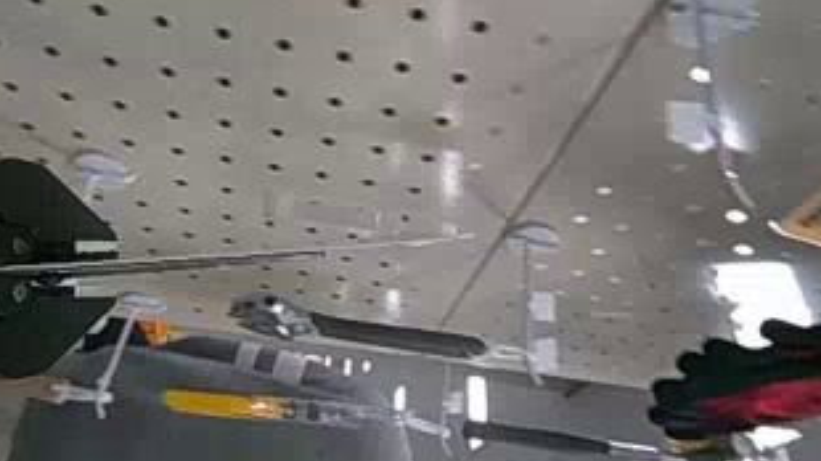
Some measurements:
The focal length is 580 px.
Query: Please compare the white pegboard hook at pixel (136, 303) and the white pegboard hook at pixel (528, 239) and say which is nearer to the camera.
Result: the white pegboard hook at pixel (528, 239)
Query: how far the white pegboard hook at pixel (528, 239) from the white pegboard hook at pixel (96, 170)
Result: 28.3 centimetres
